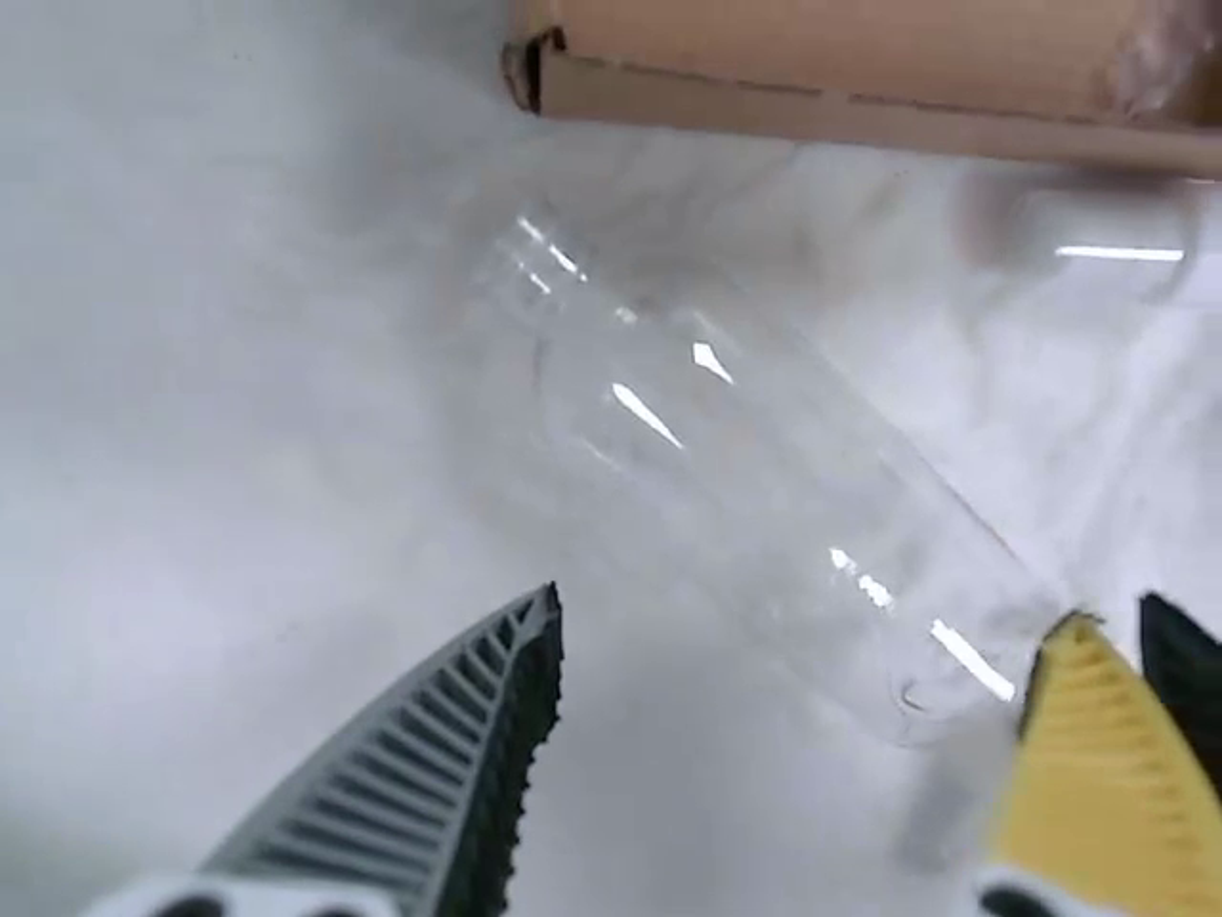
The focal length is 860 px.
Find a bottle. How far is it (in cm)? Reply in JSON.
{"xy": [711, 438], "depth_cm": 16.6}
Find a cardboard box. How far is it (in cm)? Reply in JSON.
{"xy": [969, 77], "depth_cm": 15.4}
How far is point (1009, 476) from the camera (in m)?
0.176
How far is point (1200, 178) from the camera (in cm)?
16.5
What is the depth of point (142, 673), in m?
0.165
